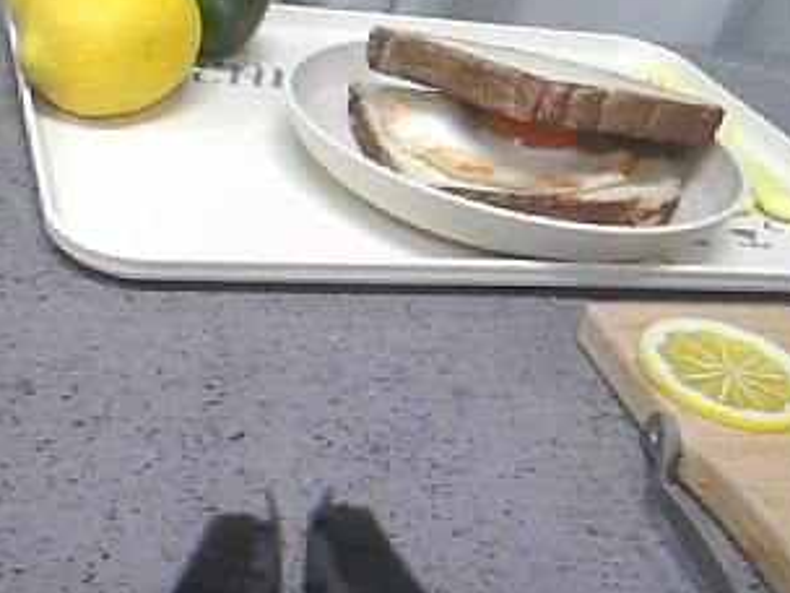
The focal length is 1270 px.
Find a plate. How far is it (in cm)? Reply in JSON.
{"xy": [375, 183], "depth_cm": 48.2}
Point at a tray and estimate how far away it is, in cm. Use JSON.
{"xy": [201, 185], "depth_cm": 50.2}
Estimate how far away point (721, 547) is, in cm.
36.2
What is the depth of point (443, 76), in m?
0.510
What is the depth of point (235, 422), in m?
0.372
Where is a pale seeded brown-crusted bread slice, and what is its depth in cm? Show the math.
Location: (497, 79)
Opposite edges: (367, 45), (714, 132)
Size in the image = sqrt((714 - 367)^2 + (132 - 45)^2) = 358 px
True size: about 14.9 cm
Depth = focal length * true size / size in the image = 1270 * 14.9 / 358 = 52.9 cm
